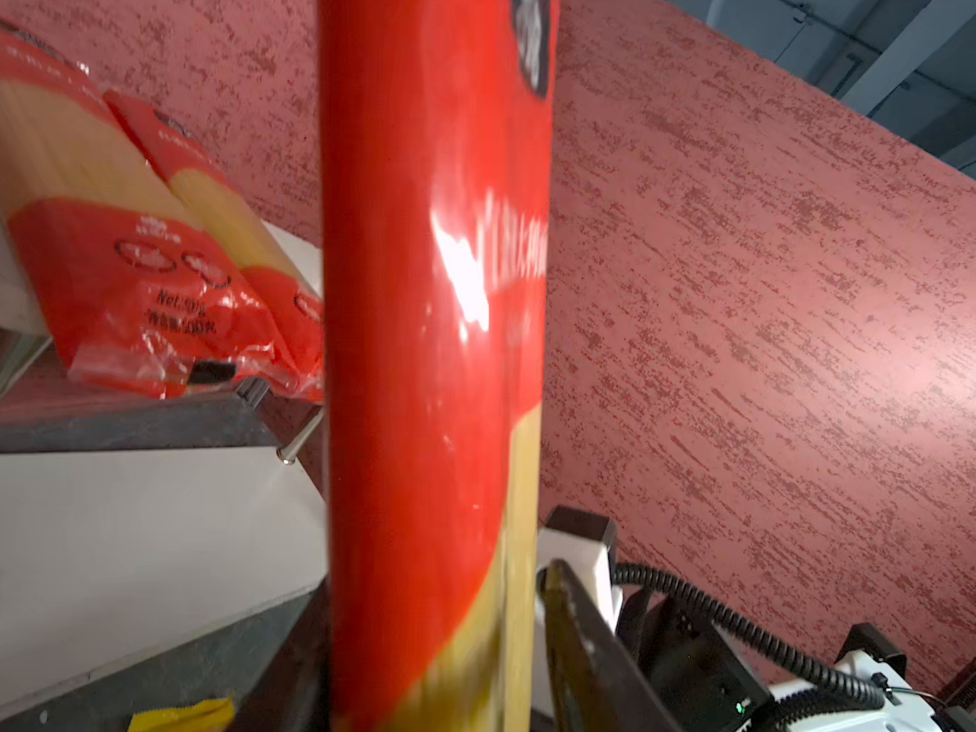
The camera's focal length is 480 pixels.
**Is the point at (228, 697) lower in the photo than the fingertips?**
Yes.

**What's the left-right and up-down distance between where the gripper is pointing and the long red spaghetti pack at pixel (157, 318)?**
10.3 centimetres left, then 0.9 centimetres up.

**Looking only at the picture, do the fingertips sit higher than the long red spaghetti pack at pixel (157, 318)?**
No.

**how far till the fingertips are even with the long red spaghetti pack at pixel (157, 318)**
9.3 centimetres.

